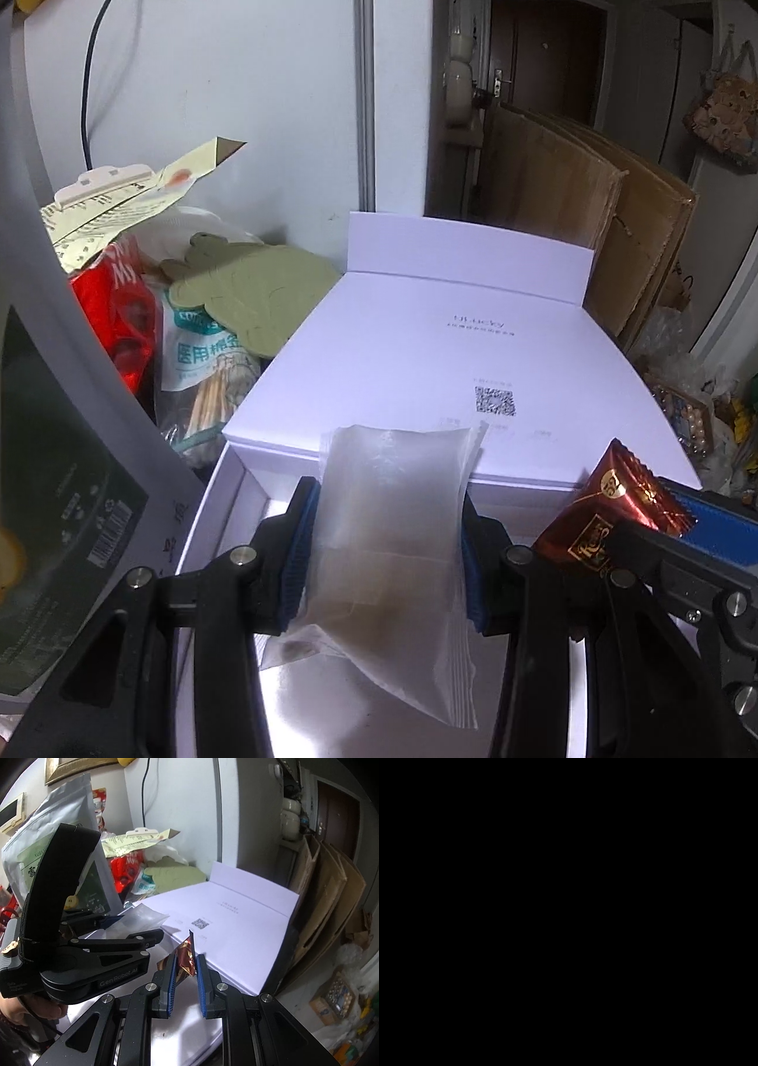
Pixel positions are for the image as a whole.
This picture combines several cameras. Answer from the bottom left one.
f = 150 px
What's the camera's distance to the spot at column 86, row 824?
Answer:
5.1 inches
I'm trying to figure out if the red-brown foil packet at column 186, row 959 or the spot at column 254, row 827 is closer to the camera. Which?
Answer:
The red-brown foil packet at column 186, row 959
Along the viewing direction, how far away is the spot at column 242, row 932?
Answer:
7.7 inches
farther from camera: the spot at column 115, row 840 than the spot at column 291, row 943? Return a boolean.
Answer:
True
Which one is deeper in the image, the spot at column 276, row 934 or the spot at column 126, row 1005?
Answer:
The spot at column 276, row 934
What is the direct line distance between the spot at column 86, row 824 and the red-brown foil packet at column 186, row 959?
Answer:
8.2 inches
